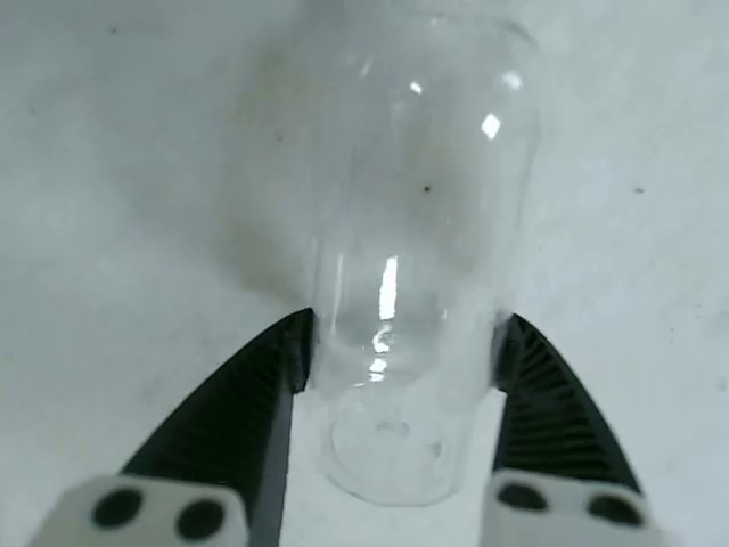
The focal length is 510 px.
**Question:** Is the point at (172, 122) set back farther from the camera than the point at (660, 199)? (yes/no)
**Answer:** No.

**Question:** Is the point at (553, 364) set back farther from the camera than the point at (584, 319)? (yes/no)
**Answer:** No.

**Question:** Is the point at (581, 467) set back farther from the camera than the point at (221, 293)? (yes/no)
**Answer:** No.

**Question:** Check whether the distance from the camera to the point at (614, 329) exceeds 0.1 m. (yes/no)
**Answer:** Yes.

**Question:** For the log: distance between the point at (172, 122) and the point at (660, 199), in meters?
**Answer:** 0.133 m.

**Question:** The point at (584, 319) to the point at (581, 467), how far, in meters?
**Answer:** 0.082 m.

